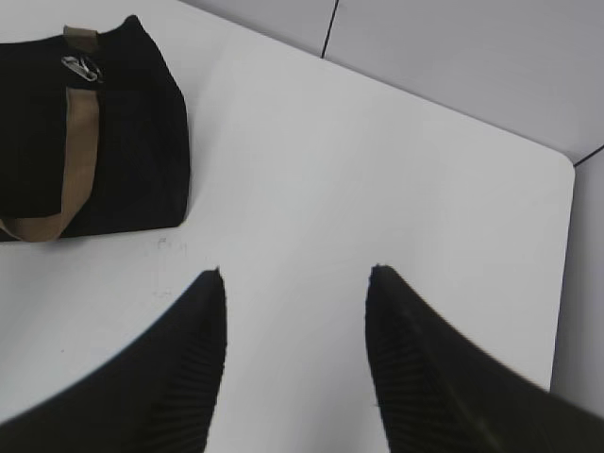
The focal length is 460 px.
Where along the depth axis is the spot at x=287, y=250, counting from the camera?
approx. 0.536 meters
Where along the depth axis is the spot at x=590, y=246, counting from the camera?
approx. 0.606 meters
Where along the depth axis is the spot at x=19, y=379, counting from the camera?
approx. 0.453 meters
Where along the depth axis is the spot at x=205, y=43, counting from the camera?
approx. 0.617 meters
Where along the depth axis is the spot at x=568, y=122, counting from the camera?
approx. 0.627 meters
